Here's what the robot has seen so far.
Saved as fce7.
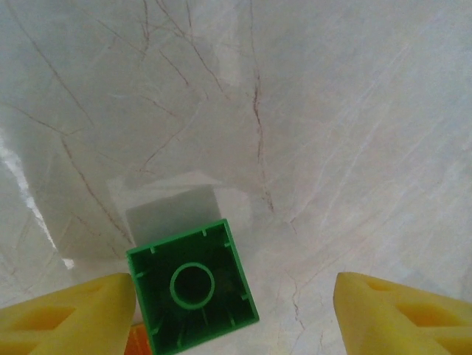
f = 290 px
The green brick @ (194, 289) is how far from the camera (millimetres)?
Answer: 91 millimeters
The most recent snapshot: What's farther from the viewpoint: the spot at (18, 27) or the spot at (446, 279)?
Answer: The spot at (446, 279)
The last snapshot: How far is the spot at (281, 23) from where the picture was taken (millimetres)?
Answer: 75 millimeters
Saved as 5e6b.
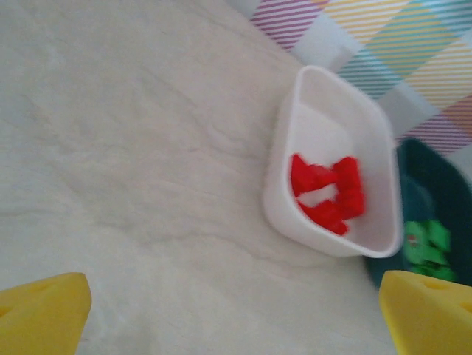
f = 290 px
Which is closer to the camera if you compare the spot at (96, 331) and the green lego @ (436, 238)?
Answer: The spot at (96, 331)
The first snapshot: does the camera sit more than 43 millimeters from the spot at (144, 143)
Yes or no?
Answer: Yes
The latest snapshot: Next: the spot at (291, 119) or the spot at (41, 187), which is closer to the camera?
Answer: The spot at (41, 187)
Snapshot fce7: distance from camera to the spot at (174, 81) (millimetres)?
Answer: 74 millimeters
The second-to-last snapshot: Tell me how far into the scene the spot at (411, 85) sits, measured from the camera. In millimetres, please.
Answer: 97 millimeters
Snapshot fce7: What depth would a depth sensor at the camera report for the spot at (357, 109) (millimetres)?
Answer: 95 millimeters
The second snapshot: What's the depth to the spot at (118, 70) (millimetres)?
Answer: 329 millimeters
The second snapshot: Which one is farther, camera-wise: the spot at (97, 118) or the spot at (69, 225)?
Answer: The spot at (97, 118)
